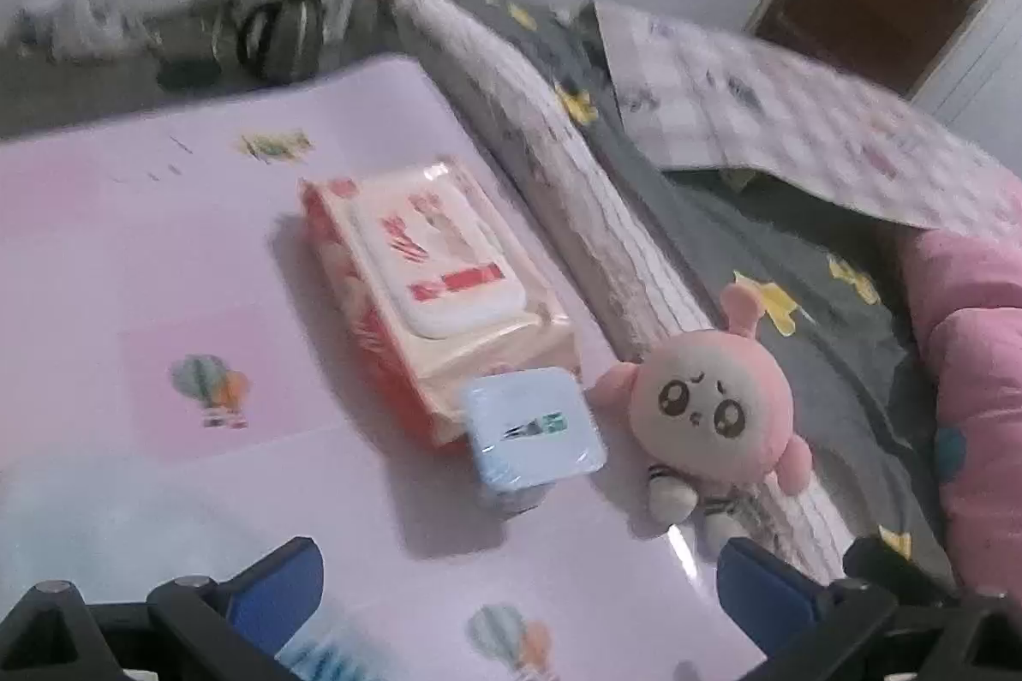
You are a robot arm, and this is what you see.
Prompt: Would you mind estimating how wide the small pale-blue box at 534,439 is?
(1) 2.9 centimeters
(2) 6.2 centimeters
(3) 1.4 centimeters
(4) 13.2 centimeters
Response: 2

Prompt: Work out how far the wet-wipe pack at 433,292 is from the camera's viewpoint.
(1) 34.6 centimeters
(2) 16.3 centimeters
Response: 1

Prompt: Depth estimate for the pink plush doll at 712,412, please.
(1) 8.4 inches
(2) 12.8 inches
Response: 2

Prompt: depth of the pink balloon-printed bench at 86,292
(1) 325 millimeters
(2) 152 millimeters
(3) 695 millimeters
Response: 1

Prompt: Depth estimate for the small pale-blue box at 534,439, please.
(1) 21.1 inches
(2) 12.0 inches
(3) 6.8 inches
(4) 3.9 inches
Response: 2

